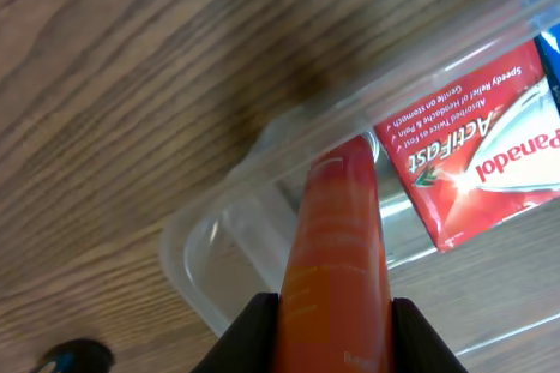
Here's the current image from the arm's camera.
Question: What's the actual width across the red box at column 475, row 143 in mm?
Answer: roughly 69mm

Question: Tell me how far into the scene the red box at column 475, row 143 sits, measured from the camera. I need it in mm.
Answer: roughly 163mm

